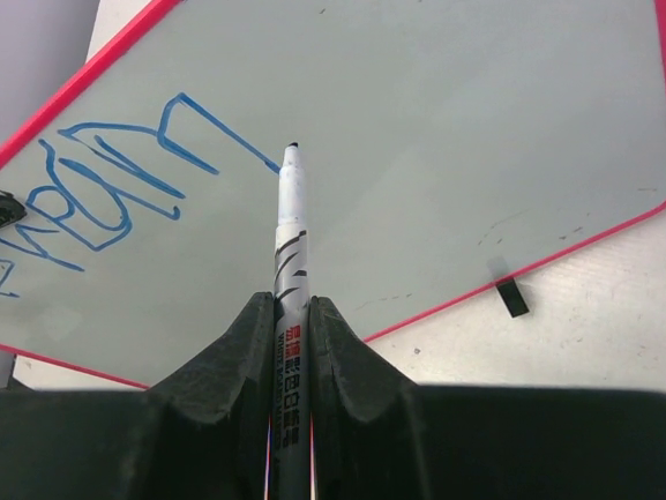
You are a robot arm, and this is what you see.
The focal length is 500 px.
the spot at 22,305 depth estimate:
29.8 cm
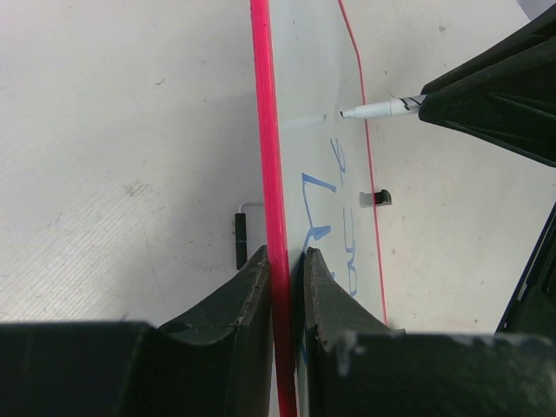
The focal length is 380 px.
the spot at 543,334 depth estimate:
49.8 cm
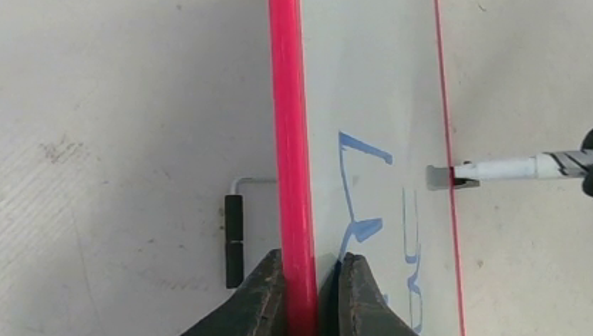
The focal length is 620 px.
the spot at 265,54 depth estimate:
38.6 cm
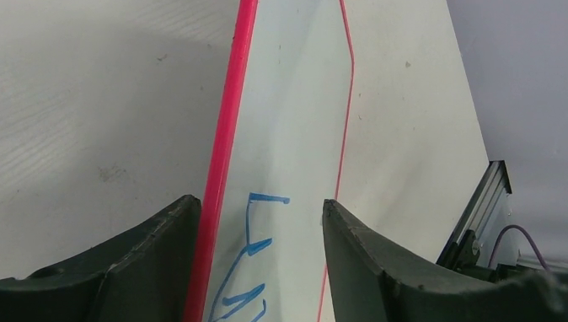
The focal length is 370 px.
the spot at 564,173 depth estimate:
74.6 cm
